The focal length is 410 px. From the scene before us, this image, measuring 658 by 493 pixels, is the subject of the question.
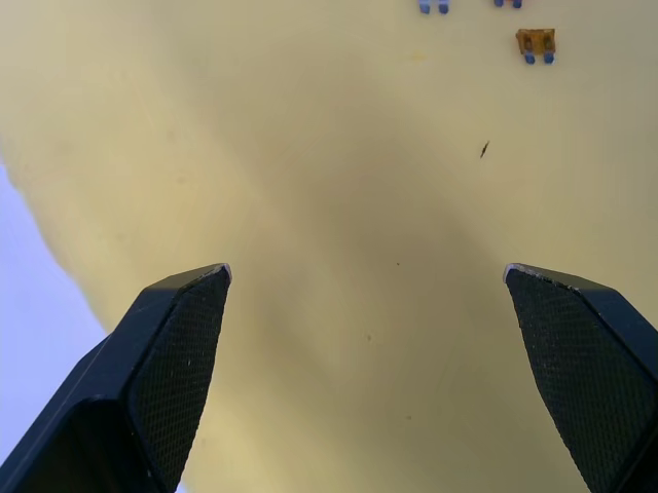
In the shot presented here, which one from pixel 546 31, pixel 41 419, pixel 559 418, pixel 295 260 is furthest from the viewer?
pixel 546 31

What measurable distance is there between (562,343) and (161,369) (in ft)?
0.240

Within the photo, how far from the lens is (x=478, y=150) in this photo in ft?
0.563

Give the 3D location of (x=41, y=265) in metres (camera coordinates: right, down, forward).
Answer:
(-0.122, 0.006, 0.172)

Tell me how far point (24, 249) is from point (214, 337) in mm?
136

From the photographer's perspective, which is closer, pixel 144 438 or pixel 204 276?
pixel 144 438

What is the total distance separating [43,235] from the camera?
0.176m

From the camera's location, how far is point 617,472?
0.063 metres

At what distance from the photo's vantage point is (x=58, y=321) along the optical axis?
163 millimetres

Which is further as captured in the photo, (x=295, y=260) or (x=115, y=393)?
(x=295, y=260)

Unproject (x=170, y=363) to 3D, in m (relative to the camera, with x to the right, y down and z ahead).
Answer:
(-0.026, 0.019, 0.067)

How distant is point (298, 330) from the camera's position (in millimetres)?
137

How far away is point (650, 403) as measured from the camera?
5.7 cm

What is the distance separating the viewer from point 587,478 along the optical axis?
0.070 metres

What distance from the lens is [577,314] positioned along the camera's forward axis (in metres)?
0.073

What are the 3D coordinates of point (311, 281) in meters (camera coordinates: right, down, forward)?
(-0.006, 0.012, 0.147)

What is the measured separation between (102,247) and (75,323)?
0.033m

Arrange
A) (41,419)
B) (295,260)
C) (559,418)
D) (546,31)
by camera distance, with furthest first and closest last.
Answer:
(546,31)
(295,260)
(559,418)
(41,419)

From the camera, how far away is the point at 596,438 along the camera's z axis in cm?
6.8

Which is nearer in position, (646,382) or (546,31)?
(646,382)

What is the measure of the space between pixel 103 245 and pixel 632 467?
184 mm

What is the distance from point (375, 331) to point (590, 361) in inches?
2.88
